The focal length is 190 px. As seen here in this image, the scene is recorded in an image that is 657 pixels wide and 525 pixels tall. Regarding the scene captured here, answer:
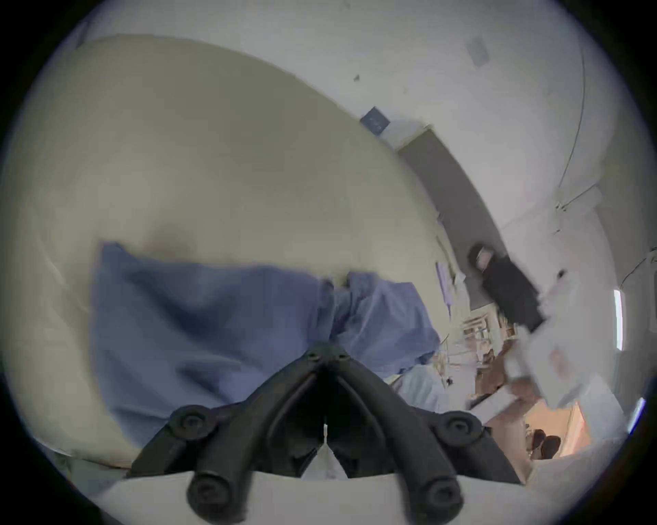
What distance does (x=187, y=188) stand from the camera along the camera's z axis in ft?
0.532

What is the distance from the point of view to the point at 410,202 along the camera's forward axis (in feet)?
2.310

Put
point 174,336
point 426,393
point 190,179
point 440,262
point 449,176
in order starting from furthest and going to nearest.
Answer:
point 449,176, point 440,262, point 426,393, point 190,179, point 174,336

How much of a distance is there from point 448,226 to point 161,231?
1.103 metres

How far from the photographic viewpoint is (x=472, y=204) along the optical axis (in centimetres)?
80.5

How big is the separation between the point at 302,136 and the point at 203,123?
220 millimetres

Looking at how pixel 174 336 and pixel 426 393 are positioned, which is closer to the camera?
pixel 174 336

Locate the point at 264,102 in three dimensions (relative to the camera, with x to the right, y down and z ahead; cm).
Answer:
(-14.6, -36.4, 32.4)

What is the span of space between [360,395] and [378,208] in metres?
0.459

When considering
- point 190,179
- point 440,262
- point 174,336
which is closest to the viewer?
point 174,336

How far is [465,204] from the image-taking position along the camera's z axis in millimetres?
828

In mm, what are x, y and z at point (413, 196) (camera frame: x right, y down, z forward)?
(375, -298, 781)

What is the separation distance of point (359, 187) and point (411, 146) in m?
1.020

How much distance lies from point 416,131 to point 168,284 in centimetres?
152.3

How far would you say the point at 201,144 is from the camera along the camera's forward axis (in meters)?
0.186

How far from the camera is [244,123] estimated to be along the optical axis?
0.835ft

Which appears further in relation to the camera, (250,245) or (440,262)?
(440,262)

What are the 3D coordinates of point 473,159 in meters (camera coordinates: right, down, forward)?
(1.169, -0.841, 1.136)

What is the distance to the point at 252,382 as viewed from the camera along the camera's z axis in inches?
5.63

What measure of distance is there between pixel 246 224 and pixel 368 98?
1161 millimetres

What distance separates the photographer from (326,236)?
0.290 metres

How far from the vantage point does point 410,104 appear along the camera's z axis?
882 millimetres

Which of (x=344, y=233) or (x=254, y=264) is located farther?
(x=344, y=233)
